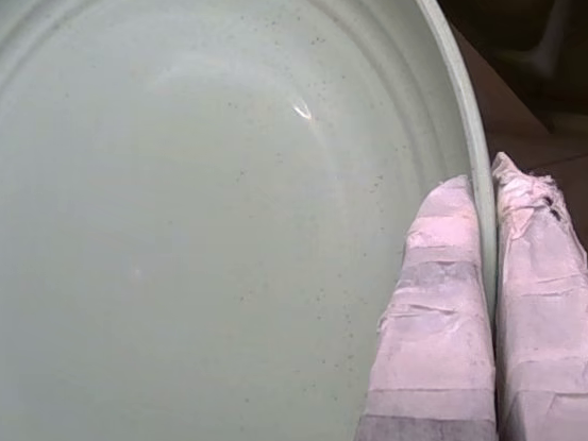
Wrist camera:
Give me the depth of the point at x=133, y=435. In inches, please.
7.3
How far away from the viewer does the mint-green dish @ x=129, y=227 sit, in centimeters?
19.4
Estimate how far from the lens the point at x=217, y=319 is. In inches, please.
7.0
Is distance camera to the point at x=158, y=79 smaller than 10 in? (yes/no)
Yes
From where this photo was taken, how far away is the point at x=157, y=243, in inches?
7.4
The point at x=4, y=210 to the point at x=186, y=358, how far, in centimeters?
7.2
